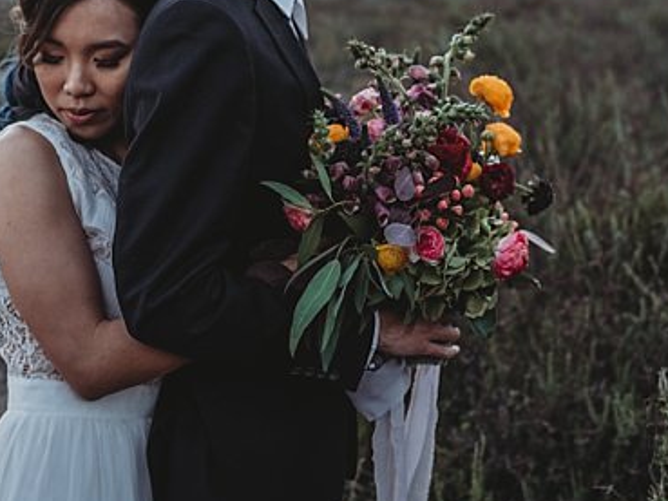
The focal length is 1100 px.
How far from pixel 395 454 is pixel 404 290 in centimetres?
41

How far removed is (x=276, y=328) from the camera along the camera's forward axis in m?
1.63

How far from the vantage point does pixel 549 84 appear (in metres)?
6.23

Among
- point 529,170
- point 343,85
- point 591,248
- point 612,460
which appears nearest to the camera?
point 612,460

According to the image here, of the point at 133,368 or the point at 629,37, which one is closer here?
the point at 133,368

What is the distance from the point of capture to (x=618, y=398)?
2914 mm

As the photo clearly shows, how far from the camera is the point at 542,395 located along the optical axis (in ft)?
10.7

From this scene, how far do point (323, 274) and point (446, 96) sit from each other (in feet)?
1.14

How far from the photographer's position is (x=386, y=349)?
174 cm

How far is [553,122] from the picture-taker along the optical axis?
5388mm

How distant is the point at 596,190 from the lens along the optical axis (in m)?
4.48

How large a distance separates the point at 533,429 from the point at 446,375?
0.46 m

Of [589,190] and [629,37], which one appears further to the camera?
[629,37]

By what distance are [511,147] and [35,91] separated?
85 cm

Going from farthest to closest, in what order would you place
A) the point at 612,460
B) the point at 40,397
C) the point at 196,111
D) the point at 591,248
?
the point at 591,248
the point at 612,460
the point at 40,397
the point at 196,111

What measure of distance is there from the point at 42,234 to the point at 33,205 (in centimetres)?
5

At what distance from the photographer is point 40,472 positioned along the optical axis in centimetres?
187

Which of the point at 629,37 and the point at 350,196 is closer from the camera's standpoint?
the point at 350,196

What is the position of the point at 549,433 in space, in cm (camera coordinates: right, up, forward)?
(62, -52, 316)

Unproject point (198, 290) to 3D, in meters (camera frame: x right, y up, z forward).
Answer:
(-0.20, -0.06, 1.57)

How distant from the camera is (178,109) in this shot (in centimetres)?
156

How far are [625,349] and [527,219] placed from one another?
3.57 ft

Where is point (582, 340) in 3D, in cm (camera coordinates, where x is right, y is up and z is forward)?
(75, -28, 336)
